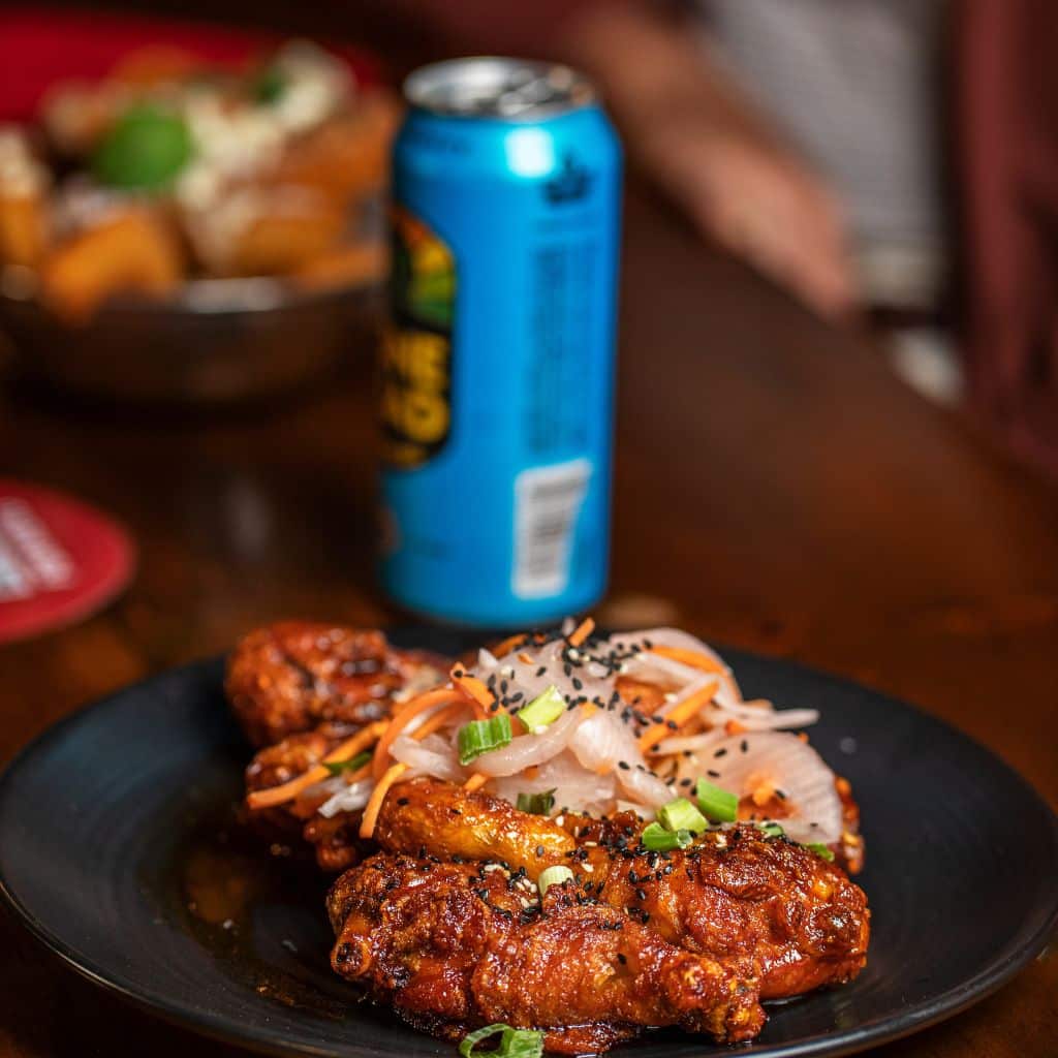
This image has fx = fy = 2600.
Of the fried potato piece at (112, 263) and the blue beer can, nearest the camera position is the blue beer can.
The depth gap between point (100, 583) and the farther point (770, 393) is 5.4 in.
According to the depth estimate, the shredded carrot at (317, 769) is 22.9 in from the camera.
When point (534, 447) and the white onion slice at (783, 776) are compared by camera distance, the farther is point (534, 447).
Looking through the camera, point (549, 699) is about 22.0 in away.
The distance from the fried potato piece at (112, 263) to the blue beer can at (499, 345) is 7.1 in.
